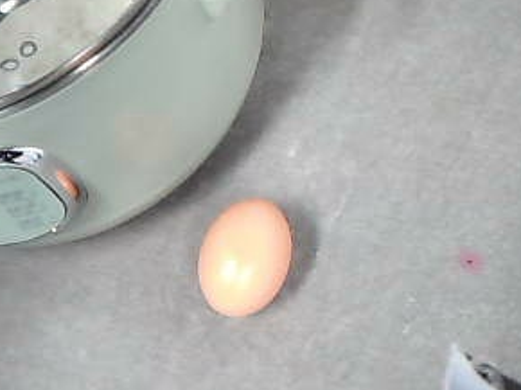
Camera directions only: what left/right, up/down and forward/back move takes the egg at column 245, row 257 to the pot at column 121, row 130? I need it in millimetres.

56 mm to the left, then 57 mm up, then 18 mm back

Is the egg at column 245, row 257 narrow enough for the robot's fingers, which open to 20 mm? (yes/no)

no

